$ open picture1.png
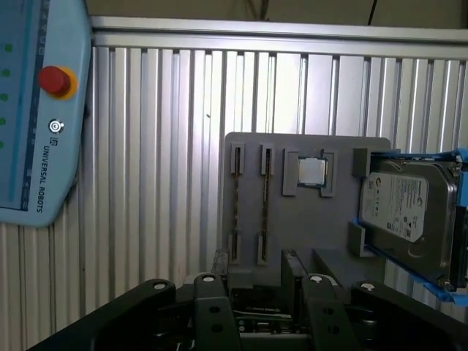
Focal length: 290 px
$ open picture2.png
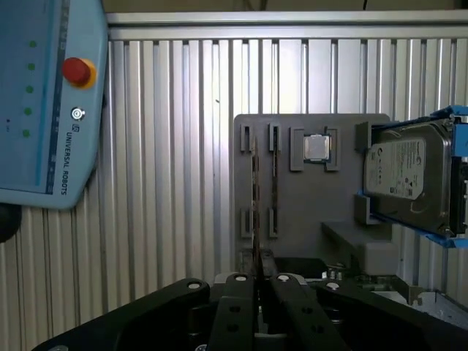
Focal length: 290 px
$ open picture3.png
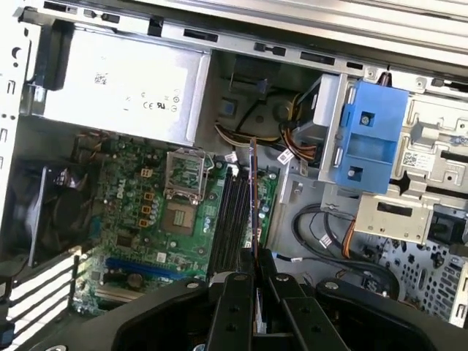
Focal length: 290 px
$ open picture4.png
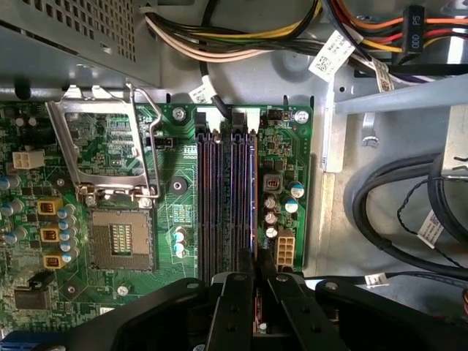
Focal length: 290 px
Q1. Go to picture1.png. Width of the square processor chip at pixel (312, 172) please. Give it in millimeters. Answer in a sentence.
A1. From the image, the width of the square processor chip at pixel (312, 172) is estimated at 32 millimetres.

